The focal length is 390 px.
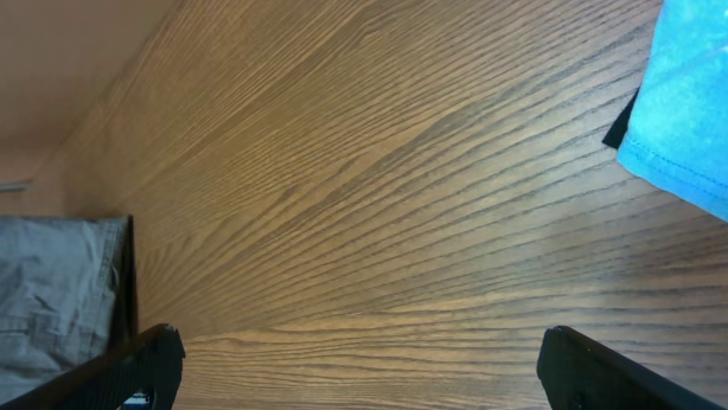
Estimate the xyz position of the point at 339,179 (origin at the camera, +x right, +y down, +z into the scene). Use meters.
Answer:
(-0.020, -0.021, 0.312)

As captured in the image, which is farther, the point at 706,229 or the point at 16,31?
the point at 16,31

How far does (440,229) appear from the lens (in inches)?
10.39

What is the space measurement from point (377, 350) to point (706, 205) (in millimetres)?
224

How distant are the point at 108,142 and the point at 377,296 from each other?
494 mm

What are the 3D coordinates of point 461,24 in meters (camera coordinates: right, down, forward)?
(0.062, -0.115, 0.245)

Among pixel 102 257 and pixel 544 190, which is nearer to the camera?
pixel 544 190

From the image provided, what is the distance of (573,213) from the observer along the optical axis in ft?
0.71

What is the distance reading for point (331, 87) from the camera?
310mm

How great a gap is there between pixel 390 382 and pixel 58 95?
587mm

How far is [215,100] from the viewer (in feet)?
1.31

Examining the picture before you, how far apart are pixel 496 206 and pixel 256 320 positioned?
0.27 m

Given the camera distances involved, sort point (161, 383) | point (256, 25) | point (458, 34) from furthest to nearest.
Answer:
point (256, 25) > point (458, 34) > point (161, 383)

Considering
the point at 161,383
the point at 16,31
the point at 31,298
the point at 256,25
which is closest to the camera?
the point at 161,383

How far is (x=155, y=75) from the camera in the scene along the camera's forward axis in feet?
1.53

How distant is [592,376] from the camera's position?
0.08 meters

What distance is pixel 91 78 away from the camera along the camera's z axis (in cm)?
51.9

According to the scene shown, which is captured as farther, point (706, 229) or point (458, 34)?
point (458, 34)

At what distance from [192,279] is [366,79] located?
0.32 m

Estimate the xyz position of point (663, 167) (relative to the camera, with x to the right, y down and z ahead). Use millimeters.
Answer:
(144, -18, 184)

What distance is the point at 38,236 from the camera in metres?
0.51

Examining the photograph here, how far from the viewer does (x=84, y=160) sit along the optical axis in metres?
0.62

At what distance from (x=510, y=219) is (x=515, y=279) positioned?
37 millimetres
